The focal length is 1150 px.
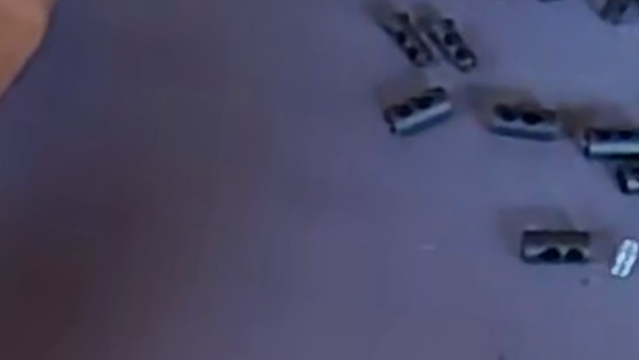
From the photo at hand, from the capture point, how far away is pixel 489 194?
0.32 meters

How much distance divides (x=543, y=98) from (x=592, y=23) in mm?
30

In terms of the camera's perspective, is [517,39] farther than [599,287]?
Yes

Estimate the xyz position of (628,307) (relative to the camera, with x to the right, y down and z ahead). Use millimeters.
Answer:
(82, 34, 302)

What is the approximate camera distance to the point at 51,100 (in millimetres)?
311

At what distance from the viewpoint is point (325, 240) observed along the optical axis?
0.31 meters

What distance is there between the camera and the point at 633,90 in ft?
1.08

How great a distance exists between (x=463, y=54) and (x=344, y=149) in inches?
1.81

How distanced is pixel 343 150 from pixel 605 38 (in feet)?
0.28

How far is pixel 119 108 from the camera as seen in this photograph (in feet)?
1.04

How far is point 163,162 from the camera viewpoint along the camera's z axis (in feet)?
1.03

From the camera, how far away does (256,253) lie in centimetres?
30.9

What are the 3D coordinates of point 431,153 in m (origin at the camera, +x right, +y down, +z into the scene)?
(0.031, -0.007, 0.321)

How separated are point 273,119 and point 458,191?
0.06 meters

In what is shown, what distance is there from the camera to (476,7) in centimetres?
34.1

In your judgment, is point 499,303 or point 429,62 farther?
point 429,62

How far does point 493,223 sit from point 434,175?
0.85 inches

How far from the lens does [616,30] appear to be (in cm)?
33.6

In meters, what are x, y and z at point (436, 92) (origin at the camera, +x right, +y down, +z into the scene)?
(0.033, -0.025, 0.325)

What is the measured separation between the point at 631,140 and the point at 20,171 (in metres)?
0.16
